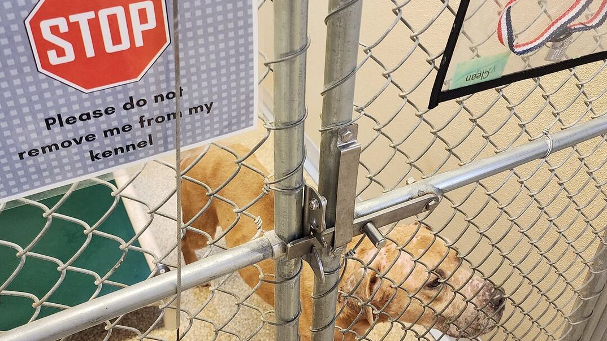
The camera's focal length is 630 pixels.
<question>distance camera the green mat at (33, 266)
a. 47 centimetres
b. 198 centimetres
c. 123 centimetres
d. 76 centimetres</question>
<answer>c.</answer>
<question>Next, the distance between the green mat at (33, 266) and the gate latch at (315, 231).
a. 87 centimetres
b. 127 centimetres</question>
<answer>a.</answer>
